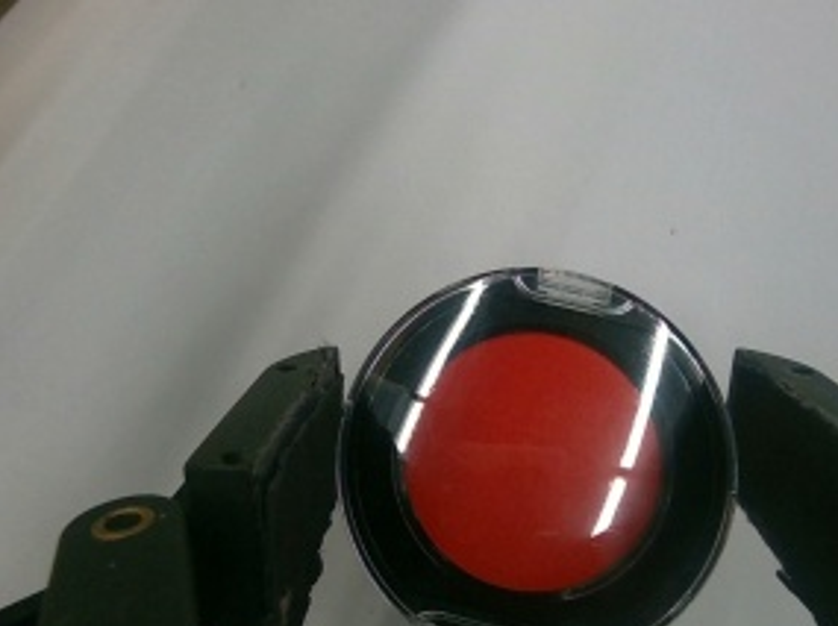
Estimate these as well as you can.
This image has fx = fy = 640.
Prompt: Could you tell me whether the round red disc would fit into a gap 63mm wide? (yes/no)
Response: Yes.

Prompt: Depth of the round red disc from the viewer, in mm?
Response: 84mm.

